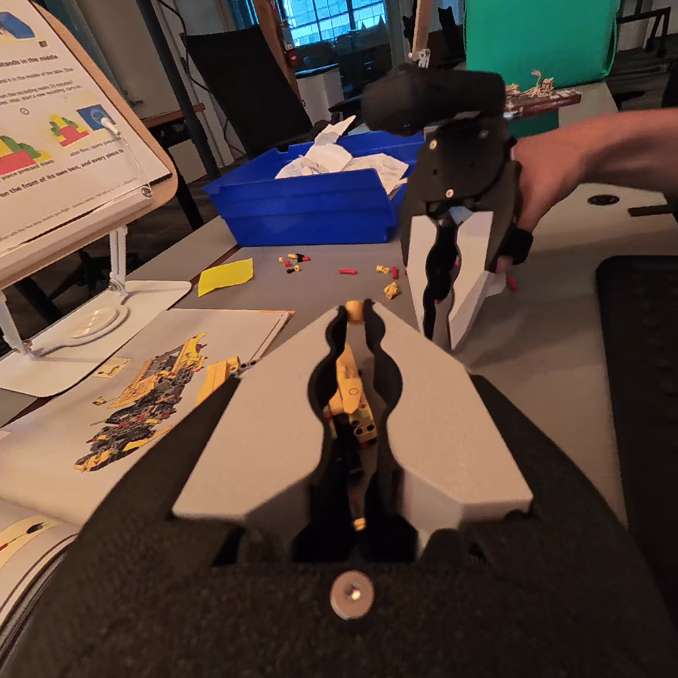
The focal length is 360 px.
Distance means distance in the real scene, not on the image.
spatial distance the spot at pixel (x=31, y=227) to the spot at pixel (x=88, y=238) = 0.046 meters.
the spot at pixel (x=654, y=345) camera distance = 0.236 meters.
the spot at pixel (x=31, y=227) z distance from camera = 0.364 meters.
camera-to-spot at pixel (x=68, y=442) distance = 0.306 meters.
the spot at pixel (x=99, y=589) vs the spot at pixel (x=413, y=340) nearer = The spot at pixel (x=99, y=589).
